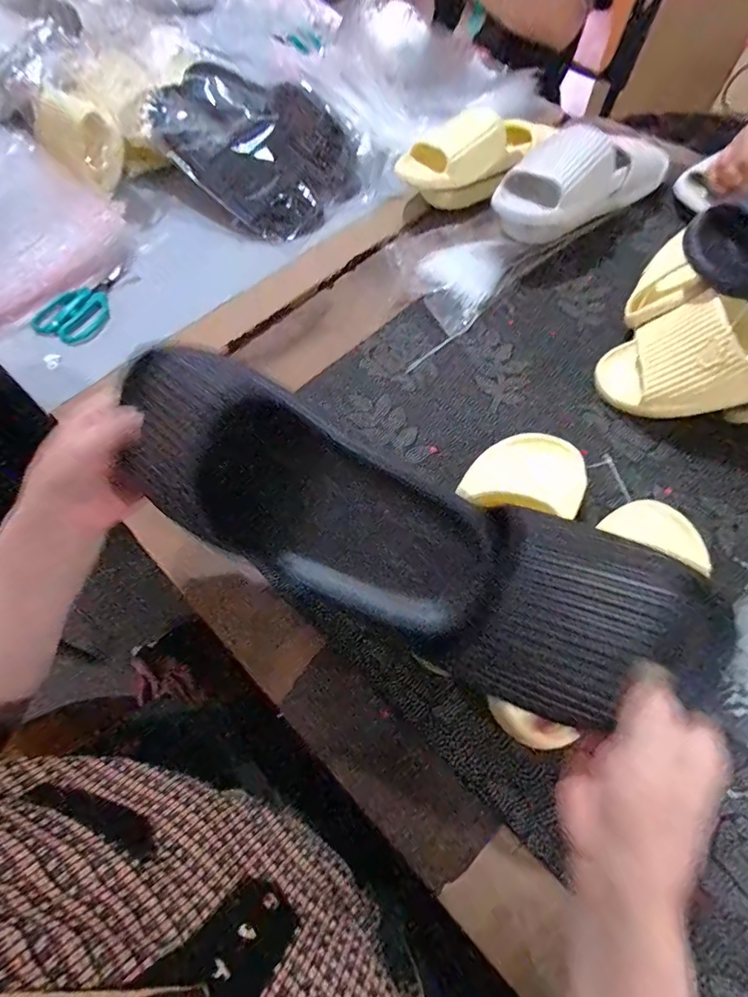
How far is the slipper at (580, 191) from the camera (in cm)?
61.4
